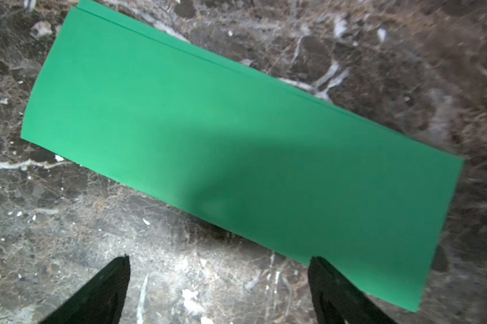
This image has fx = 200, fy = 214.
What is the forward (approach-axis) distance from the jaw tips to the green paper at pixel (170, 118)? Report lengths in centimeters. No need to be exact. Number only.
8
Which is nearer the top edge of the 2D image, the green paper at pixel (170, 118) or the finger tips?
the green paper at pixel (170, 118)
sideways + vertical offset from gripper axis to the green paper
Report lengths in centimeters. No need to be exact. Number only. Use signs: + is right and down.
(-3, -5)
